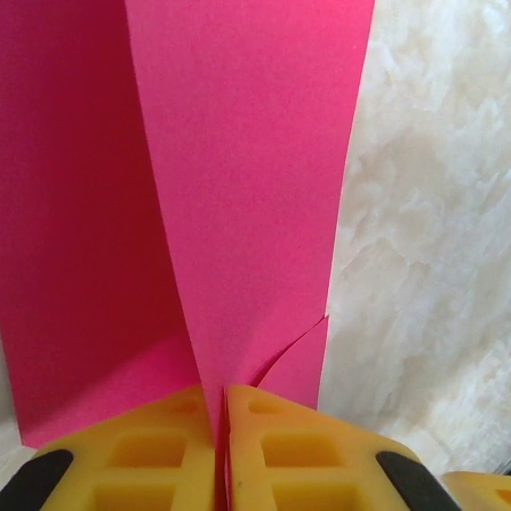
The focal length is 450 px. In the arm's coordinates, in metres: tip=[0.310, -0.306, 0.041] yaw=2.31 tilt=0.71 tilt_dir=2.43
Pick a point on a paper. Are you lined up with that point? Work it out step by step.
Paper: at (241, 168)
Where the gripper would land, going straight down: (165, 355)
Gap right in the image ≈ 0.023 m
Gap up in the image ≈ 0.043 m
Image right, in the arm's axes = (cos(yaw), sin(yaw)) = (cos(2.31), sin(2.31)) = (-0.674, 0.739)
Image up, in the arm's axes = (-sin(yaw), cos(yaw)) = (-0.739, -0.674)
Move = gap right × image right + gap up × image up = 0.023 × (-0.674, 0.739) + 0.043 × (-0.739, -0.674) = (-0.047, -0.012) m
Target = tip + move = (0.310, -0.306) + (-0.047, -0.012) = (0.263, -0.318) m
Length of the move = √((-0.047)² + (-0.012)²) = 0.049 m
Lined up (within 0.02 m)? 0.049 ≥ 0.02, so no
